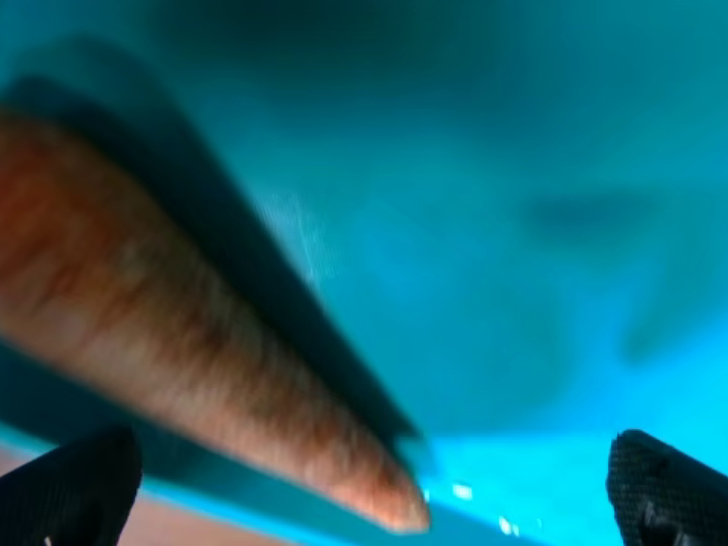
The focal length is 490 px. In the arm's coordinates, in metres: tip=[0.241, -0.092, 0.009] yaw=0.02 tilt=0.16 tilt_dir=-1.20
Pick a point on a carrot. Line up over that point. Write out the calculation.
Carrot: pixel (43, 240)
Spot straight below the gripper: (367, 378)
Error right in the image ≈ -0.044 m
Error up in the image ≈ 0.048 m
Image right, in the arm's axes = (cos(yaw), sin(yaw)) = (cos(0.02), sin(0.02)) = (1.000, 0.020)
Image up, in the arm's axes = (-sin(yaw), cos(yaw)) = (-0.020, 1.000)
Move = error right × image right + error up × image up = -0.044 × (1.000, 0.020) + 0.048 × (-0.020, 1.000) = (-0.045, 0.047) m
Target = tip + move = (0.241, -0.092) + (-0.045, 0.047) = (0.196, -0.045) m
Distance to move = √((-0.045)² + 0.047²) = 0.065 m
Lined up already (within 0.02 m)? 0.065 ≥ 0.02, so no
